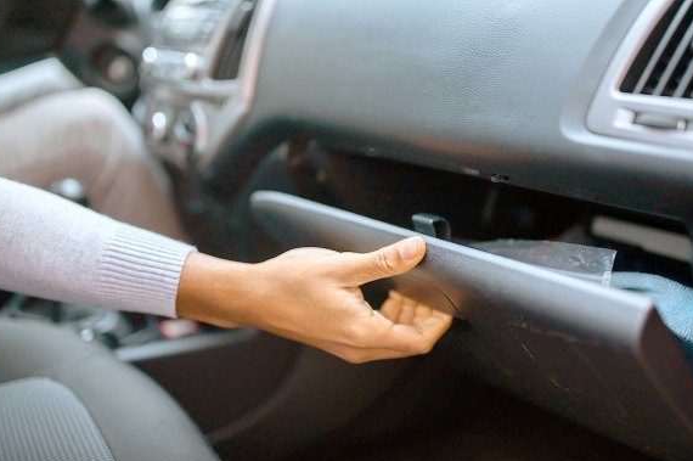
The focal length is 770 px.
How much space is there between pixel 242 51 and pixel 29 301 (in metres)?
0.47

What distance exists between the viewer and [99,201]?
1173 millimetres

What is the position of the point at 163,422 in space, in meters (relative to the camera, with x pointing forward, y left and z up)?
(0.66, 0.16, -0.16)

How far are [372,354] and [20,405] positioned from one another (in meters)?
0.31

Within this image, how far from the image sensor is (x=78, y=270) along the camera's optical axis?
0.70 metres

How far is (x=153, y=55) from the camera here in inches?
48.2

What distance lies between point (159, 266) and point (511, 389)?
1.24 feet

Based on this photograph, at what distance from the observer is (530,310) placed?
1.75 feet

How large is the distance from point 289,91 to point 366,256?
0.34m

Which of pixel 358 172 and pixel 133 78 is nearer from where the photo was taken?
pixel 358 172

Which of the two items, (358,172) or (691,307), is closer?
(691,307)

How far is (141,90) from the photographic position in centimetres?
143

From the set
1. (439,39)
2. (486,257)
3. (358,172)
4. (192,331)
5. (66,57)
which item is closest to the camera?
(486,257)

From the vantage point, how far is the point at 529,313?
54 centimetres

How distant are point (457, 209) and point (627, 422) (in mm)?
333

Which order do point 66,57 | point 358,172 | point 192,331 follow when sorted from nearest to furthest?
point 358,172 → point 192,331 → point 66,57

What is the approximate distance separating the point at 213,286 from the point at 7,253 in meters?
0.18

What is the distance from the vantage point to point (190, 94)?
43.6 inches

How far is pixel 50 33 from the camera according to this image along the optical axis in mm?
1269

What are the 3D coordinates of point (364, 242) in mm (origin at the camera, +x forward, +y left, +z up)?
(671, -15, -11)

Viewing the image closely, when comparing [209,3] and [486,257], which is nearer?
[486,257]

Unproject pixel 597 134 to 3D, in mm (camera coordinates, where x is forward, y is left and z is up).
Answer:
(538, -177, 68)

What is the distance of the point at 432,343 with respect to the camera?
65cm
